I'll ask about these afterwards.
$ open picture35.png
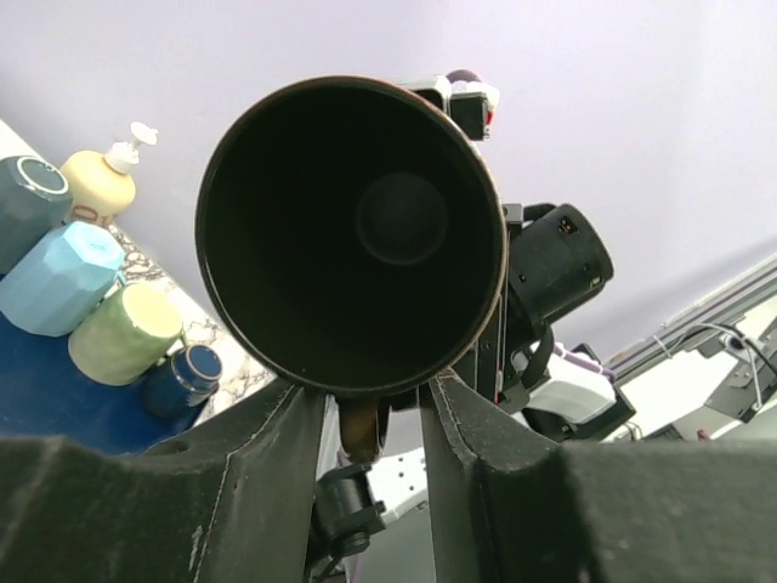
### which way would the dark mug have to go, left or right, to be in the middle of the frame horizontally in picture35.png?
right

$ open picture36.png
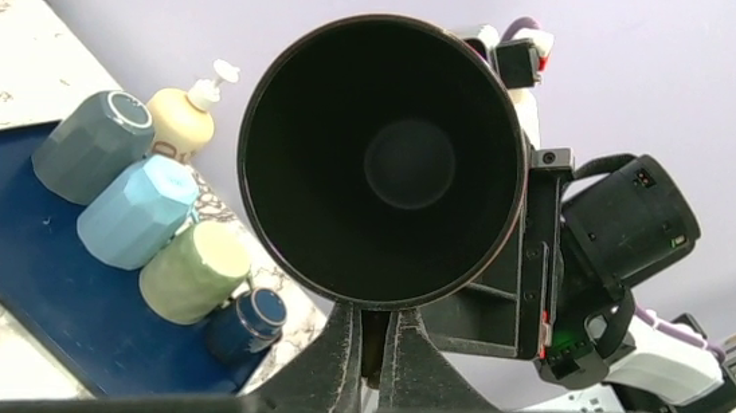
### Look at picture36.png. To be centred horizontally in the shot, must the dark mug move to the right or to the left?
right

